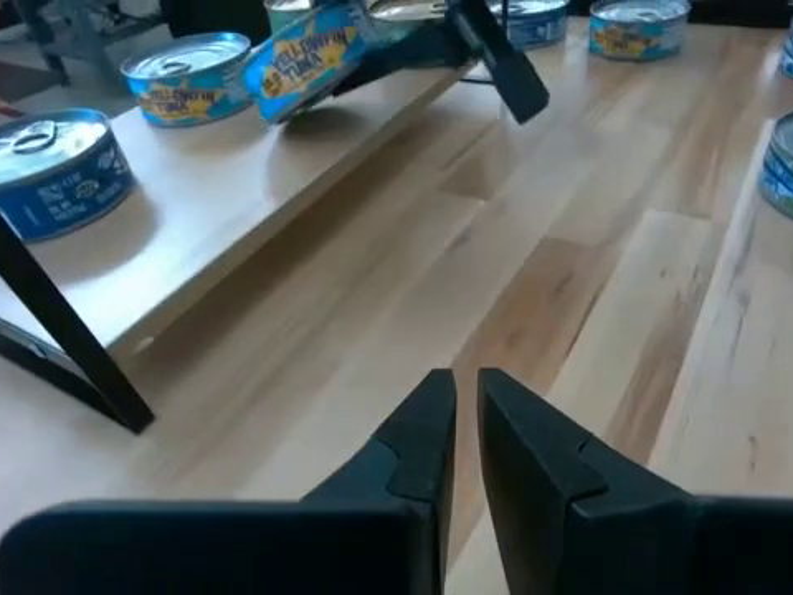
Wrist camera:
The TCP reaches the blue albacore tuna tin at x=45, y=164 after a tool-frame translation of 19 centimeters to the left, 3 centimeters up and 16 centimeters forward.
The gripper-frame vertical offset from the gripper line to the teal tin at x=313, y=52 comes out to 8 centimeters up.
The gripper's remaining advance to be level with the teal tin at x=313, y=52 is 21 centimeters.
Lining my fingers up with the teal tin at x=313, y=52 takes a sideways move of 7 centimeters to the left.
